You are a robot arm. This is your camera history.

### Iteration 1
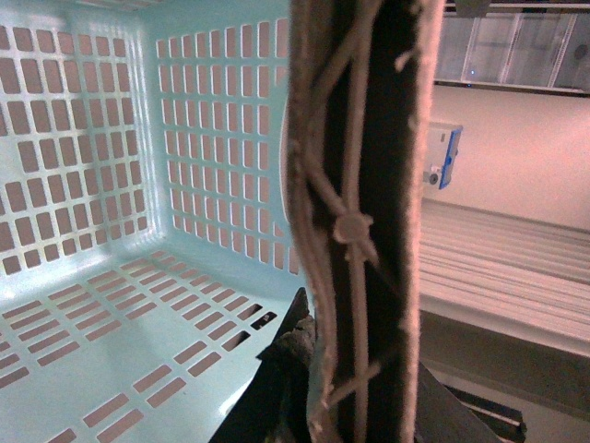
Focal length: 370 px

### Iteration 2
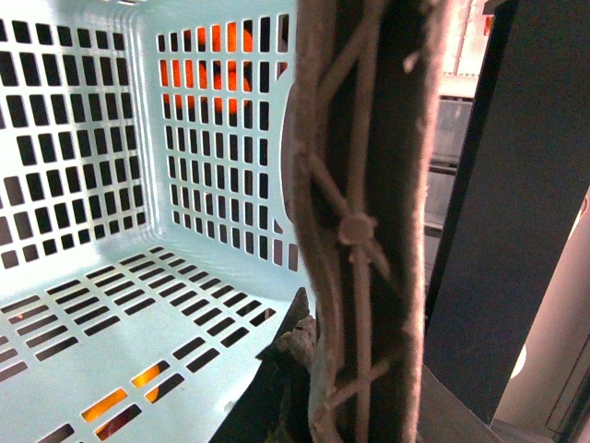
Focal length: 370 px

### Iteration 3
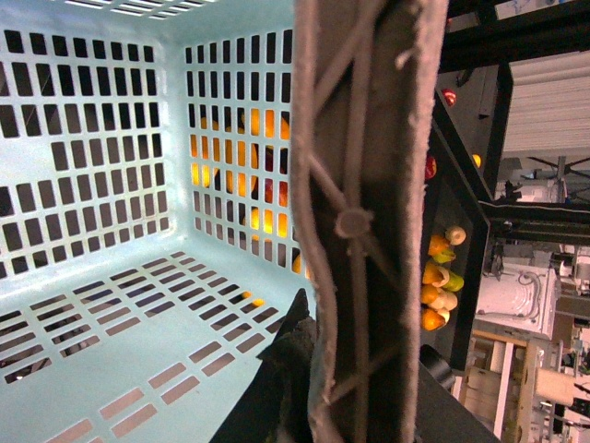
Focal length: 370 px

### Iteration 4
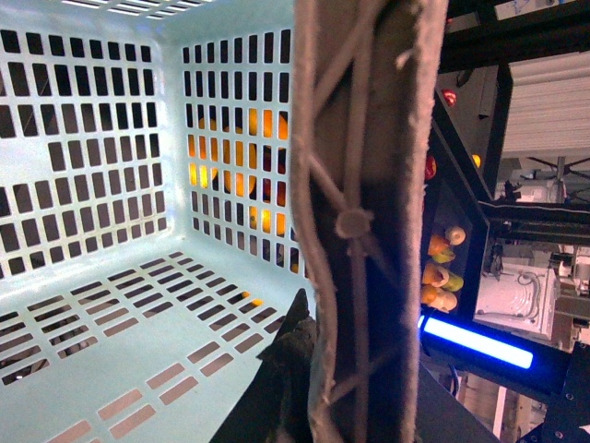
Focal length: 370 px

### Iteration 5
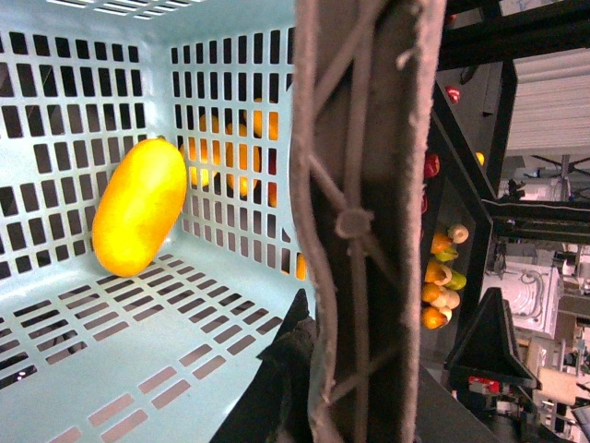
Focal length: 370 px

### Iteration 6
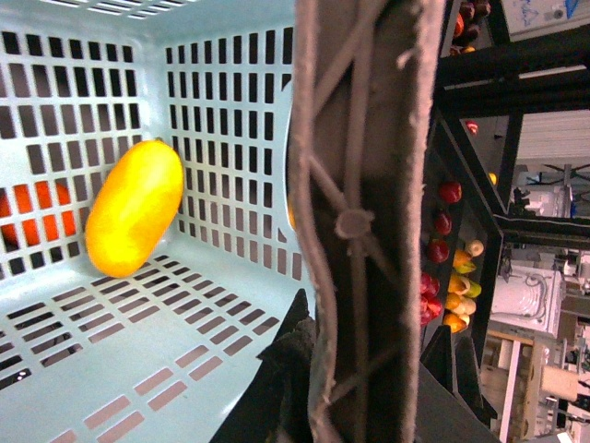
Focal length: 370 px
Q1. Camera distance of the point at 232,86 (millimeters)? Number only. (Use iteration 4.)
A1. 289

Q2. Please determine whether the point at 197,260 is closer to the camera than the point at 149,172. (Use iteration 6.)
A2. no

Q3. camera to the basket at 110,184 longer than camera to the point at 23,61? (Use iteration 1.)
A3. yes

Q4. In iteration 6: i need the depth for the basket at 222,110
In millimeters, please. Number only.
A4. 300

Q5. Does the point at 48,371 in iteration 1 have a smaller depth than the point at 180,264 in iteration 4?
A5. yes

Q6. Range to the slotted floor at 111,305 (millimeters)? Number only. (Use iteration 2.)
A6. 289

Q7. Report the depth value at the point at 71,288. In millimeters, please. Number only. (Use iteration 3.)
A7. 302

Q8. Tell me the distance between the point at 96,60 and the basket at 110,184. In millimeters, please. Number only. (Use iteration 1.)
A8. 99

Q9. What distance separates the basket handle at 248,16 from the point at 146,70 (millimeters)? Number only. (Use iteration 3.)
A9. 104

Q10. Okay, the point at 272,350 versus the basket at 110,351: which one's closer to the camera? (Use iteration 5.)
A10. point at 272,350

